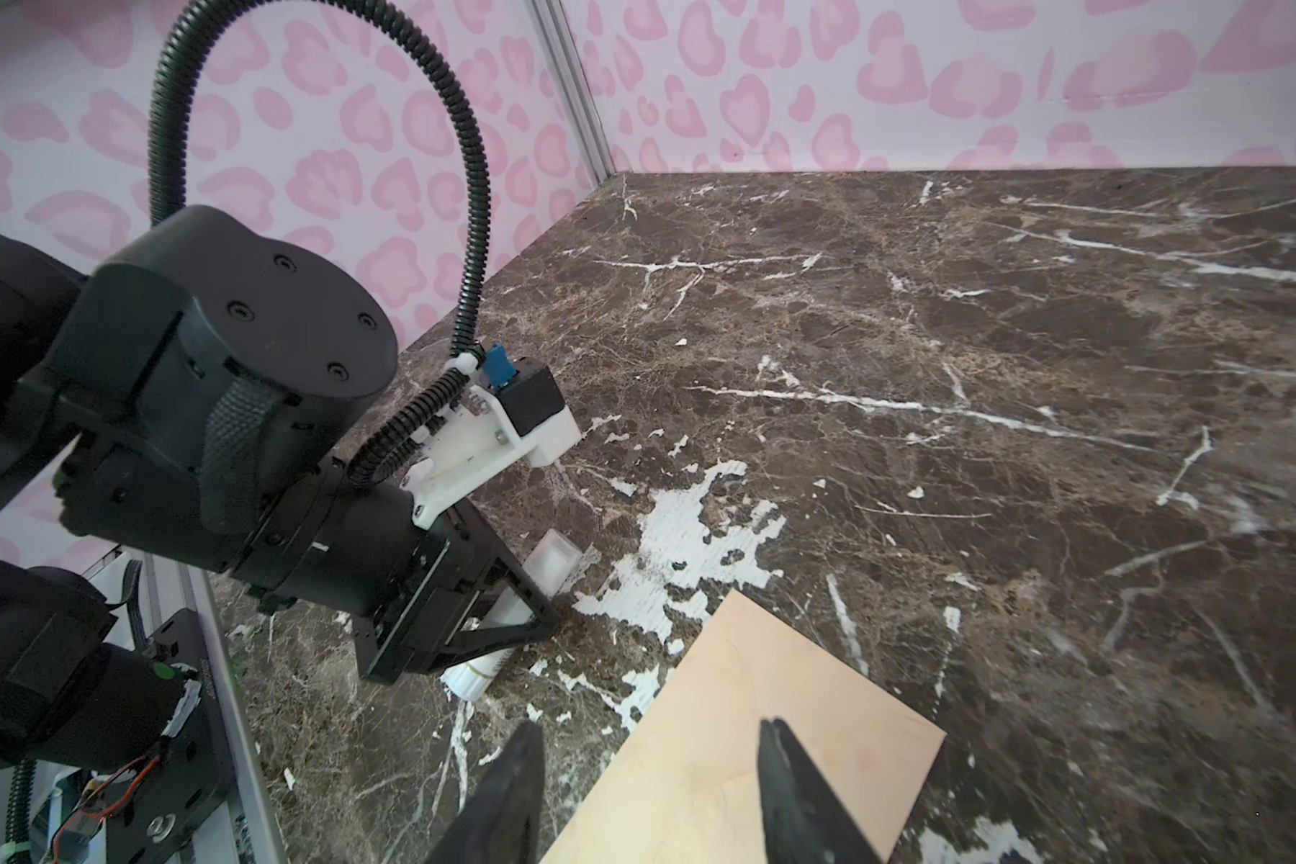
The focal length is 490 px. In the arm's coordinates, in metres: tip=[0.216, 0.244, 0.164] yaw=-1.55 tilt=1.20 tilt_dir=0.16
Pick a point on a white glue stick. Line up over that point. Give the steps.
White glue stick: pixel (552, 559)
Where the gripper would land: (769, 801)
Error right in the image: about -0.102 m
Error up in the image: about 0.109 m
Image right, in the arm's axes = (cos(yaw), sin(yaw)) = (cos(-1.55), sin(-1.55)) = (0.021, -1.000)
Image up, in the arm's axes = (-sin(yaw), cos(yaw)) = (1.000, 0.021)
Move = error right * image right + error up * image up = -0.102 * (0.021, -1.000) + 0.109 * (1.000, 0.021) = (0.107, 0.104) m
Target = tip + move = (0.216, 0.244) + (0.107, 0.104) = (0.323, 0.348) m
Distance to move = sqrt(0.107^2 + 0.104^2) = 0.149 m
Lined up before the move (within 0.02 m)? 0.149 >= 0.02, so no
